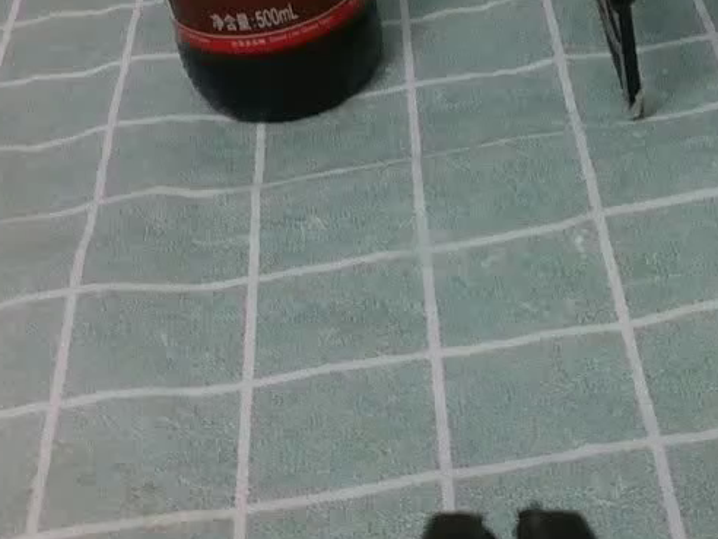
how far is it the spot at pixel (552, 3) to the spot at pixel (250, 72)
Report lengths in cm. Return JSON. Answer: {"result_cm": 10.8}
how far is it the spot at pixel (63, 256) to the spot at pixel (12, 525)
Report lengths in cm. Return JSON. Answer: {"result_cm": 9.3}
how far is it the spot at pixel (559, 31) to the spot at pixel (324, 303)
Report lengths in cm. Return JSON. Answer: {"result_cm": 13.6}
Where along the depth axis is the spot at pixel (12, 525), counting from the camera? Report lengths in cm. Return JSON. Answer: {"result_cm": 30.7}
How far from the camera would you say the spot at pixel (559, 31) is? Report lengths in cm. Return JSON. Answer: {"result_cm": 42.0}
So how far away from us is the spot at pixel (250, 72) in this picture? Report lengths in cm. Return JSON. Answer: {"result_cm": 39.1}
The spot at pixel (696, 88) — depth? Report lengths in cm. Return JSON. Answer: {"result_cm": 38.5}
Please tell me the depth of the spot at pixel (324, 303) as seen from the camera. Report lengths in cm. Return JSON. Answer: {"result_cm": 34.4}
